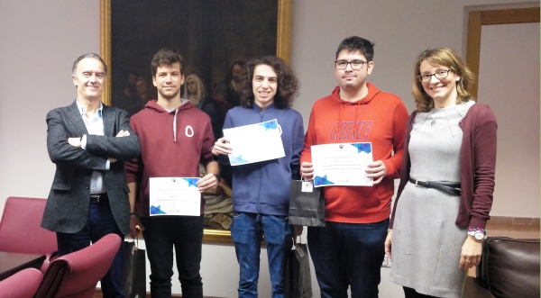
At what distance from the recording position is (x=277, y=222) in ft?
7.00

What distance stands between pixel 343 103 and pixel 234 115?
0.59 metres

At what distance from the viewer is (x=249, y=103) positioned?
2.27m

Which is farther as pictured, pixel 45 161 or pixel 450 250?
pixel 45 161

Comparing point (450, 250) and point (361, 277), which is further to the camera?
point (361, 277)

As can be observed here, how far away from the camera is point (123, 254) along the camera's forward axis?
2.26 m

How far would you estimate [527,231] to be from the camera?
5.92 m

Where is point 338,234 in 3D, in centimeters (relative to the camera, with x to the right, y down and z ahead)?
(34, 42, 203)

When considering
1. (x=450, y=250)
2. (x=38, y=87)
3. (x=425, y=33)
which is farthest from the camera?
(x=38, y=87)

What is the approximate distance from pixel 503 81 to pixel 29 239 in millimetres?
6940

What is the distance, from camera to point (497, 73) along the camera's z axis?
6.75 meters

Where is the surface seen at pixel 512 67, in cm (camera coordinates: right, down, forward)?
(394, -132, 671)

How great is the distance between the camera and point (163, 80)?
2266 millimetres

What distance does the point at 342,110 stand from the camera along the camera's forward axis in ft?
6.84

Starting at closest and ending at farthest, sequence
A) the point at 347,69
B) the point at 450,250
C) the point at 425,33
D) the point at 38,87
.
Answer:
the point at 450,250 → the point at 347,69 → the point at 425,33 → the point at 38,87

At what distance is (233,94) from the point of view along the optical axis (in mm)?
3133

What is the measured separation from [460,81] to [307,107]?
5.00 ft

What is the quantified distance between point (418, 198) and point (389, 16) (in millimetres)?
1735

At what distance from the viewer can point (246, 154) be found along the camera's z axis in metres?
2.14

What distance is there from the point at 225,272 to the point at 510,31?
6099mm

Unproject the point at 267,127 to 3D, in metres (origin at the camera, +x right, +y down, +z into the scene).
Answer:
(-0.02, -0.11, 2.13)

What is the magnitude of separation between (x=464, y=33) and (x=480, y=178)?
1.73 m
